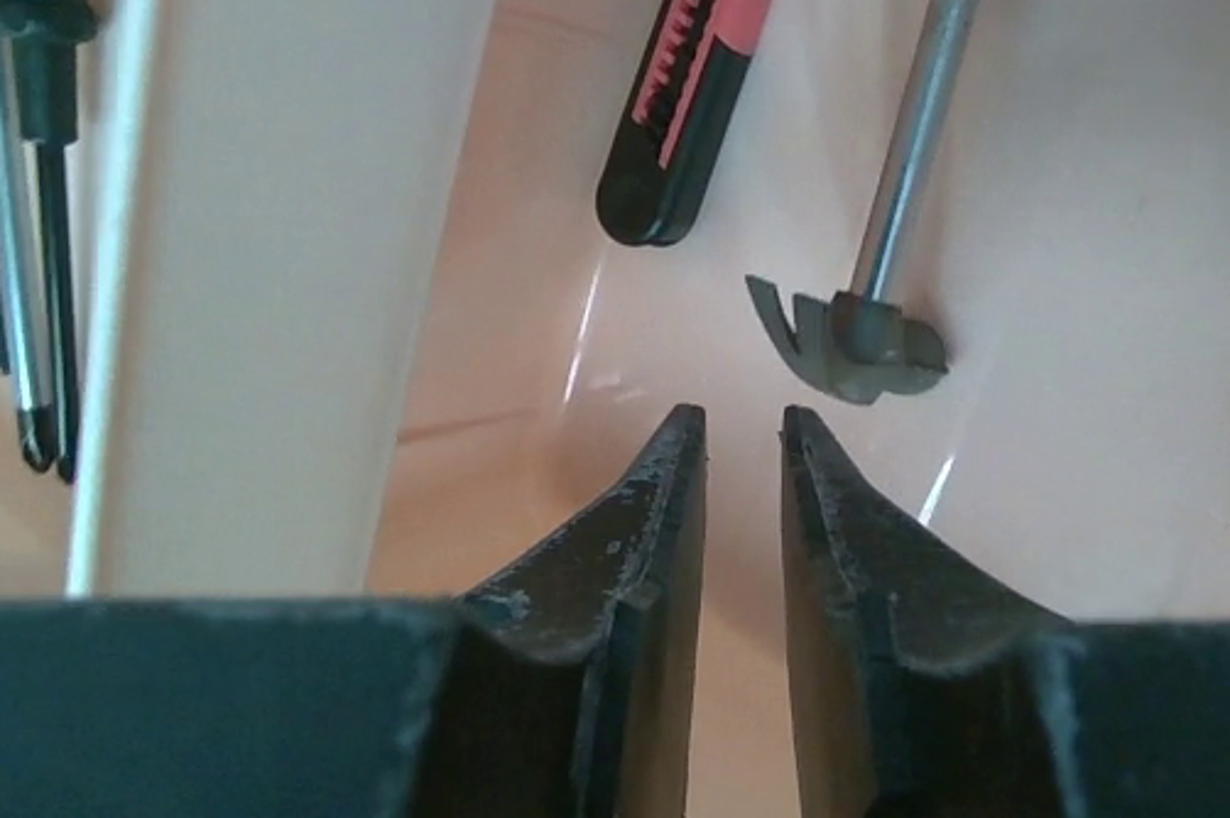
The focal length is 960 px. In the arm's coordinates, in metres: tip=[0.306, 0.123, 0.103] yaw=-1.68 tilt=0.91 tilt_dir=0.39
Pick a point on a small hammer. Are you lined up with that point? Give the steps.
Small hammer: pixel (856, 348)
Where the gripper would land if lowered straight down: (887, 363)
Offset right in the picture ~ -0.003 m
Offset up in the picture ~ 0.004 m
Picture right, in the arm's axes = (cos(yaw), sin(yaw)) = (cos(-1.68), sin(-1.68)) = (-0.109, -0.994)
Picture up, in the arm's axes = (-sin(yaw), cos(yaw)) = (0.994, -0.109)
Move = offset right * picture right + offset up * picture up = -0.003 * (-0.109, -0.994) + 0.004 * (0.994, -0.109) = (0.004, 0.003) m
Goal = tip + move = (0.306, 0.123) + (0.004, 0.003) = (0.310, 0.126) m
Length of the move = sqrt(0.004**2 + 0.003**2) = 0.005 m
Lined up (within 0.02 m)? 0.005 < 0.02, so yes
